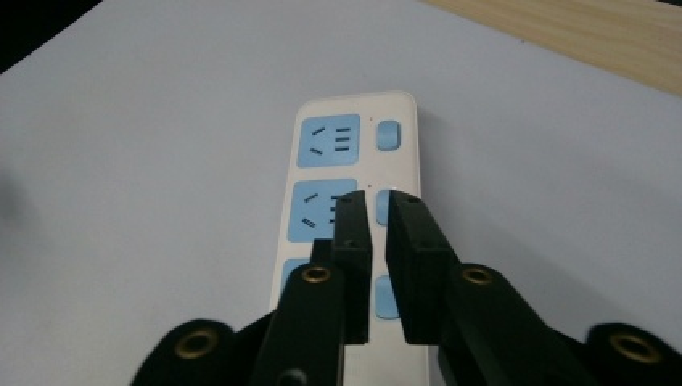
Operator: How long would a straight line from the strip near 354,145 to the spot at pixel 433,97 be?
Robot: 7.5 centimeters
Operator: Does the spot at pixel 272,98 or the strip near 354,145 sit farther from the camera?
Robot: The spot at pixel 272,98
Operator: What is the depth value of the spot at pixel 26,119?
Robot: 32.1 centimeters
